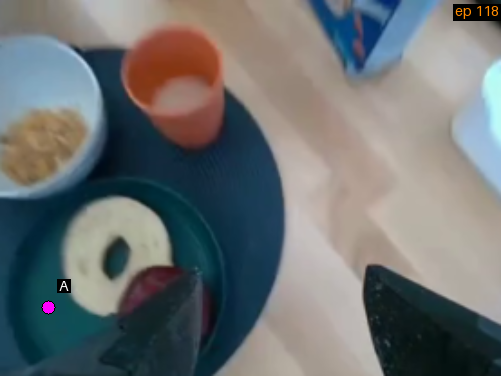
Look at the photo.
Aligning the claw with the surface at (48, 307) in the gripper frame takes 19.5 cm left and 15.3 cm down.
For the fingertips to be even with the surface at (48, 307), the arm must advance 22.7 cm.
